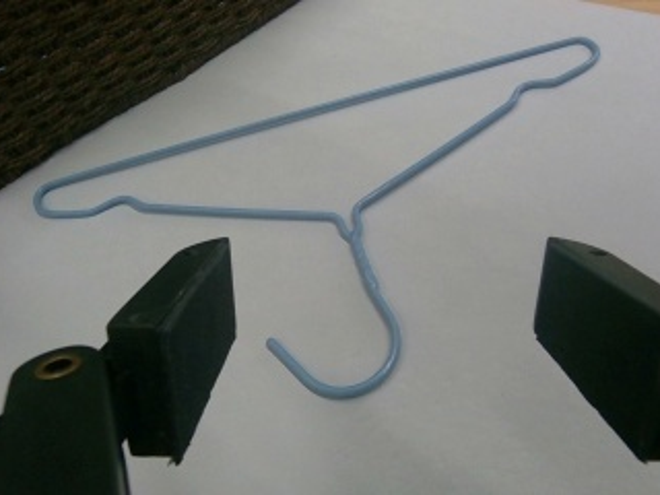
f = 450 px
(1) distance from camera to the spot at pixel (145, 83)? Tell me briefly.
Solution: Roughly 35.5 centimetres.
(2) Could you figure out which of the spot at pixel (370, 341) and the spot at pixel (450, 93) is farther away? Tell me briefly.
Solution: The spot at pixel (450, 93) is more distant.
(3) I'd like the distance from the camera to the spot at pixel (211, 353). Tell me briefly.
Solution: That's 8.5 centimetres.
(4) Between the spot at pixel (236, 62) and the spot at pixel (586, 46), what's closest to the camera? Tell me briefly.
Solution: The nearer one is the spot at pixel (586, 46).
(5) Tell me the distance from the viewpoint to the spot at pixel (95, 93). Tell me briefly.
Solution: Close to 33.4 centimetres.
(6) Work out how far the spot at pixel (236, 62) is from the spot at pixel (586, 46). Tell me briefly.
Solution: ~26.5 centimetres
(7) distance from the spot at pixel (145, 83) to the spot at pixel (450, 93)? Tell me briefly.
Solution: It's about 23.4 centimetres.
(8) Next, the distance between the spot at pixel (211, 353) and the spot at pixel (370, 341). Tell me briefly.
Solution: Roughly 12.6 centimetres.
